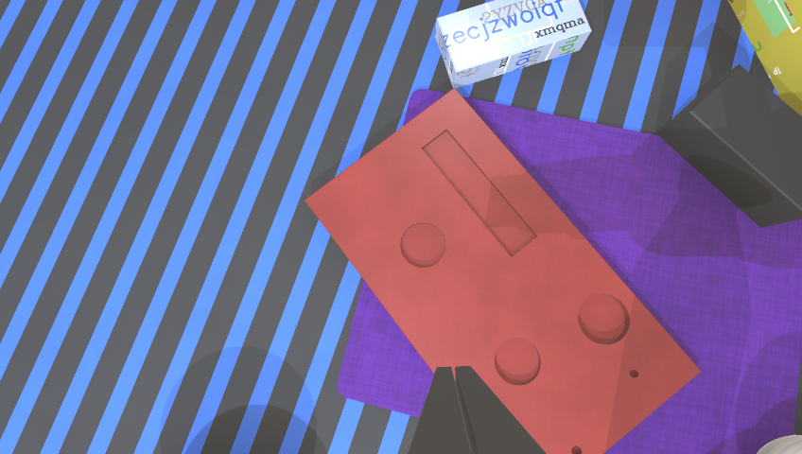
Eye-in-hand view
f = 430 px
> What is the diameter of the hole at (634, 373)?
0.5 centimetres.
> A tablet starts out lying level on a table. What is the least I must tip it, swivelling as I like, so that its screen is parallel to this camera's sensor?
10°.
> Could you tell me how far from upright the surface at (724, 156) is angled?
0°.
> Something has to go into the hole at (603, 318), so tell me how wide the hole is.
2.9 centimetres.
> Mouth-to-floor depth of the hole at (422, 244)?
0.4 centimetres.
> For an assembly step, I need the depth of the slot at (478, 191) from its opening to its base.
0.3 centimetres.
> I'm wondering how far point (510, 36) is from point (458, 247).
13.6 centimetres.
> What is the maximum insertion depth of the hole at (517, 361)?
0.4 centimetres.
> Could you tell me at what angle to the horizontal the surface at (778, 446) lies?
84°.
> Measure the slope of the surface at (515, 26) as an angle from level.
0°.
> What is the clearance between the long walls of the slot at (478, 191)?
2.0 centimetres.
